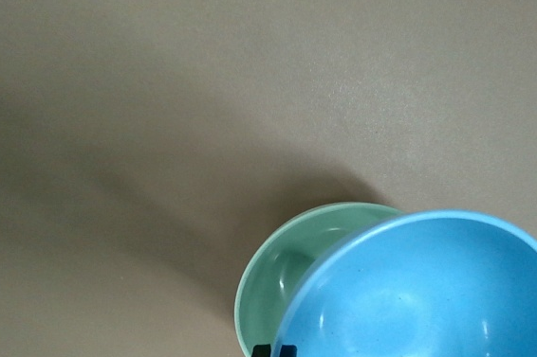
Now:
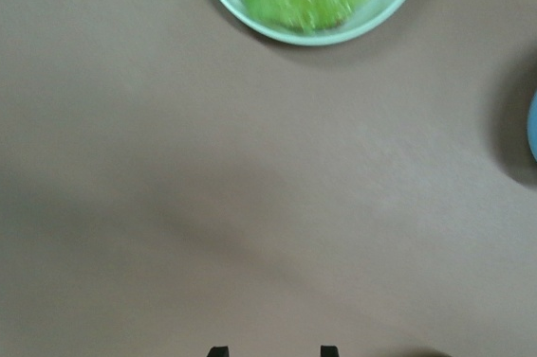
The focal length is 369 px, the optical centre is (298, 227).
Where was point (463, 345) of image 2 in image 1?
[387, 182]
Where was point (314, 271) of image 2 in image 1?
[149, 10]
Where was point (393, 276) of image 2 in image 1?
[285, 43]
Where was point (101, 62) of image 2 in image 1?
out of view
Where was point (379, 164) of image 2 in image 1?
out of view
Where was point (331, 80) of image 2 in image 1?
out of view
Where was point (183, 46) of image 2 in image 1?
out of view
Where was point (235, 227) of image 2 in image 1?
out of view
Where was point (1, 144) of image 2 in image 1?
out of view
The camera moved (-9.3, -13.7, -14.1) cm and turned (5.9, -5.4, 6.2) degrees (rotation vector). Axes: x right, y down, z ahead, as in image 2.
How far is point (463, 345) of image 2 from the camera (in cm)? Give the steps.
Same point in image 1: (387, 182)
Lens distortion: small
With the camera's turn undone = (387, 182) rotated by (-5.9, 5.4, -6.2) degrees = (420, 208)
Shift in y = 208 - 345 = -137 px
Pixels from centre = 208 - 227 = -19 px
Depth = (focal length * move down - pixels from centre * move ahead) / shift = (369 * (-13.7) - (-19) * (-14.1)) / (-137) = (-5055.3 - 267.9) / (-137) = -5323.2 / (-137) = 38.9 cm
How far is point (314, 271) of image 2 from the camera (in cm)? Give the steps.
Same point in image 1: (149, 10)
Lens distortion: small
With the camera's turn undone = (149, 10) rotated by (-5.9, 5.4, -6.2) degrees = (176, 78)
Shift in y = 78 - 271 = -193 px
Pixels from centre = 78 - 227 = -149 px
Depth = (focal length * move down - pixels from centre * move ahead) / shift = (369 * (-13.7) - (-149) * (-14.1)) / (-193) = (-5055.3 - 2100.9) / (-193) = -7156.2 / (-193) = 37.1 cm
